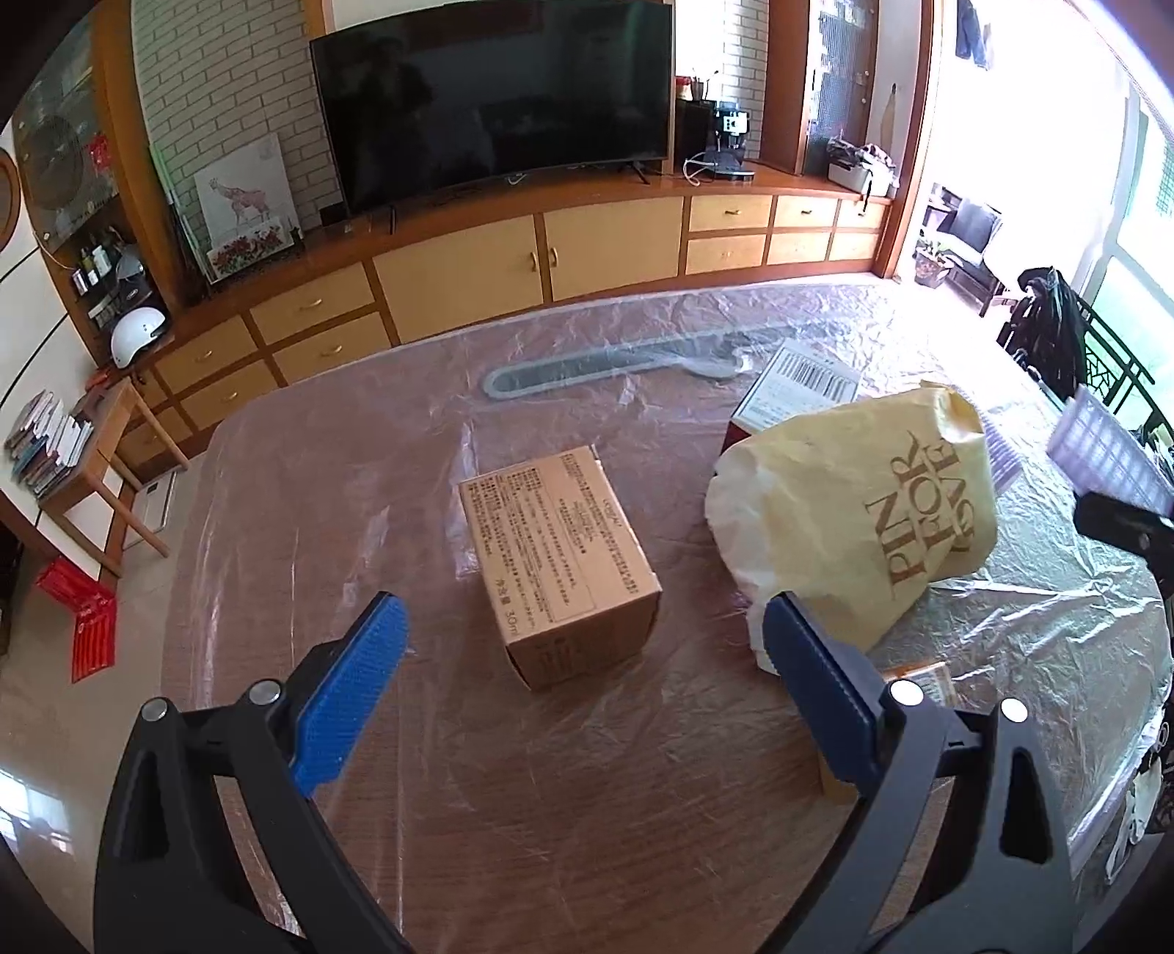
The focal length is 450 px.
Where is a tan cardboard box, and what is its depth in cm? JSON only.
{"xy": [572, 584], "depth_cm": 11.7}
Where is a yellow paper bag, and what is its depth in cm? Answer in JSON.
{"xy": [850, 505], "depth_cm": 13.1}
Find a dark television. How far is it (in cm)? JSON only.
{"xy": [397, 120], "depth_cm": 101.0}
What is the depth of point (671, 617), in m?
0.17
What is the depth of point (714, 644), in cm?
15.7
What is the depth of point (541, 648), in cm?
11.6
